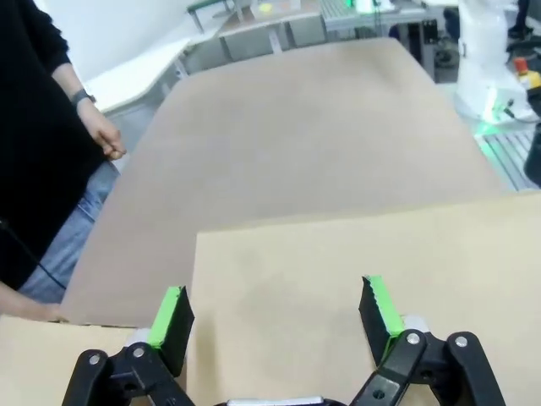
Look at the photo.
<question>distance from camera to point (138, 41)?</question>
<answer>2.321 m</answer>
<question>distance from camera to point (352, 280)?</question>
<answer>0.171 m</answer>
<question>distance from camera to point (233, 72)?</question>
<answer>0.710 m</answer>
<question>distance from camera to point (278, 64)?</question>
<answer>0.673 m</answer>
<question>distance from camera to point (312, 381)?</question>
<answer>0.144 m</answer>
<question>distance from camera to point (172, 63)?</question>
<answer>1.037 m</answer>
